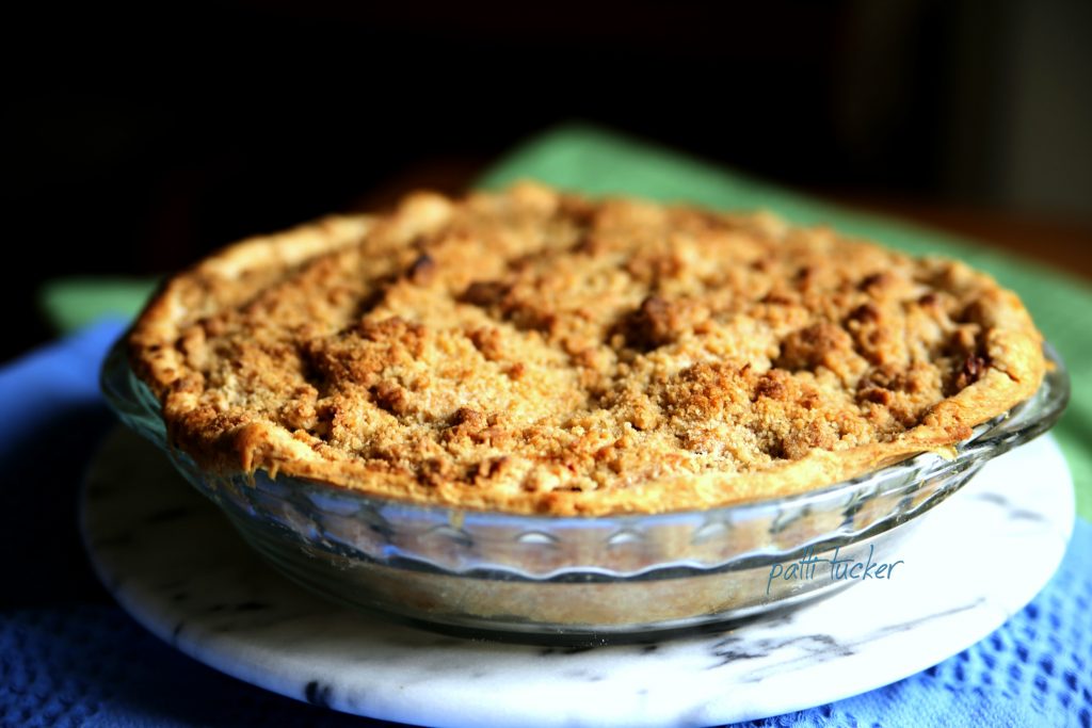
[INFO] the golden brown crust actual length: 25 cm.
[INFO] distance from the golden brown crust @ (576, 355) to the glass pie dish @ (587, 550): 9 cm.
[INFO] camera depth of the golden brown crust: 46 cm.
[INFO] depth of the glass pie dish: 39 cm.
